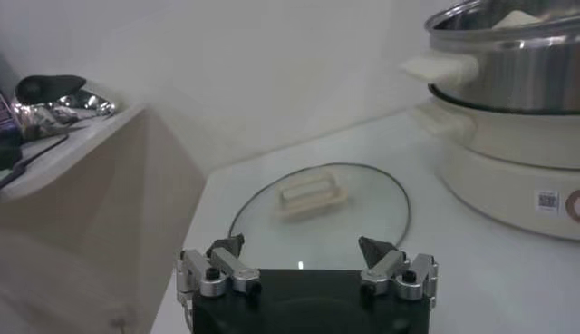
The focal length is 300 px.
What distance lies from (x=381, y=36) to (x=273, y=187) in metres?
0.377

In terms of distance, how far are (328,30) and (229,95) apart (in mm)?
247

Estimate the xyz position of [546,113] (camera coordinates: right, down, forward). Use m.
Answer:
(0.211, -0.045, 0.243)

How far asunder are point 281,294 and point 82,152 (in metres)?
0.429

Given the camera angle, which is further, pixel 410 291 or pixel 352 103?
pixel 352 103

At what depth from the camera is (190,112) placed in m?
0.666

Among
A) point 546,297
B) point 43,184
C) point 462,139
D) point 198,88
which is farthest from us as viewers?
point 198,88

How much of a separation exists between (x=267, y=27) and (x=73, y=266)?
0.856m

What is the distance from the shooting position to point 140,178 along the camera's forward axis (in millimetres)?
737

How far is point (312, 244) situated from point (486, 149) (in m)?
0.240

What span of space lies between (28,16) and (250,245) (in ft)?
1.978

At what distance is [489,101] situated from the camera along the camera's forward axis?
27.8 centimetres

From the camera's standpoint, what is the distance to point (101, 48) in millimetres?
592

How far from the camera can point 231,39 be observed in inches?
23.51

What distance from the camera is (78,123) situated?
565mm

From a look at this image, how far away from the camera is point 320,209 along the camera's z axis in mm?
474

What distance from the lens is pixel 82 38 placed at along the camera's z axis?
582 mm

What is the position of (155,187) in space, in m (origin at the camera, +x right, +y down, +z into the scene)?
(-0.344, 0.049, 0.752)

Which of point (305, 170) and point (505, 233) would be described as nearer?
point (505, 233)

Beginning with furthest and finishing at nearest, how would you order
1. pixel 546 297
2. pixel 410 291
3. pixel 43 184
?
1. pixel 43 184
2. pixel 546 297
3. pixel 410 291

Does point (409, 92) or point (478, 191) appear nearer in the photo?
point (478, 191)

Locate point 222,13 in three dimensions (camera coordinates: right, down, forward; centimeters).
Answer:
(-13.3, -29.9, 57.3)

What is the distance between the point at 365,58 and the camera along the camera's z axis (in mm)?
627
